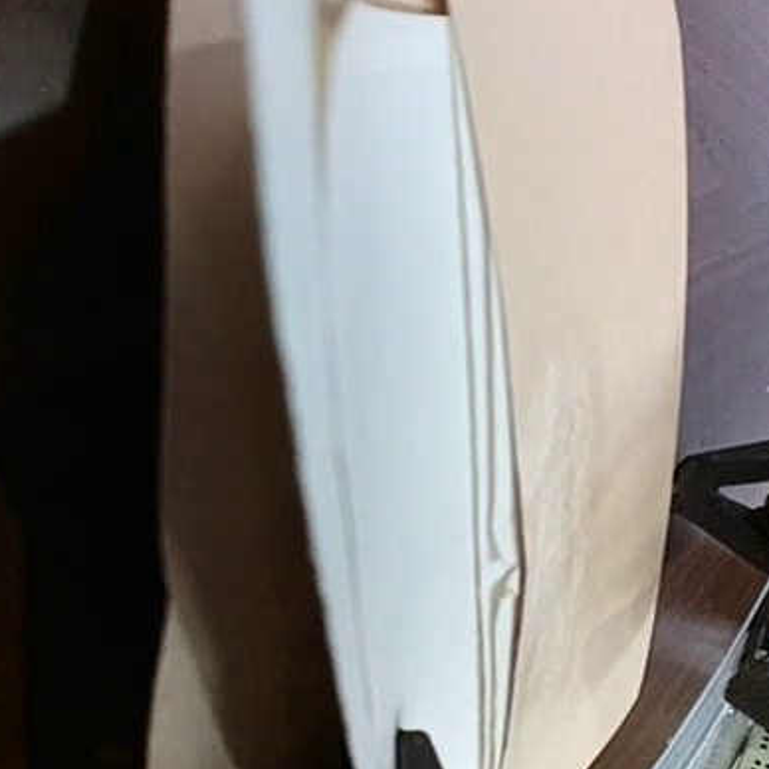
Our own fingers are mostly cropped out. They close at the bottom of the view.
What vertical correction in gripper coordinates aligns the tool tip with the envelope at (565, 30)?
0.105 metres up.

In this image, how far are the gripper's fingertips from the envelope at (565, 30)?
Approximately 0.121 metres.

